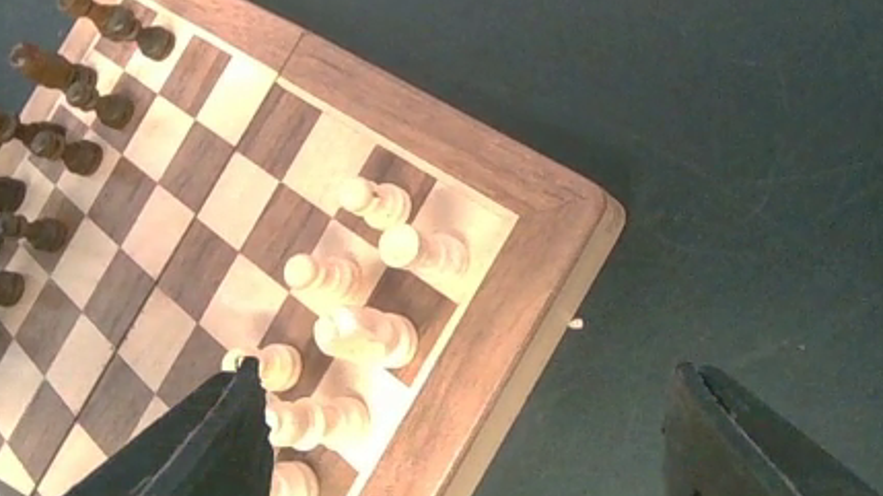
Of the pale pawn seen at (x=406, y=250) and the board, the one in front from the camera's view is the pale pawn.
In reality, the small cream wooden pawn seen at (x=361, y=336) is 0.7 inches wide.
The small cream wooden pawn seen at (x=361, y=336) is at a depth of 9.1 inches.
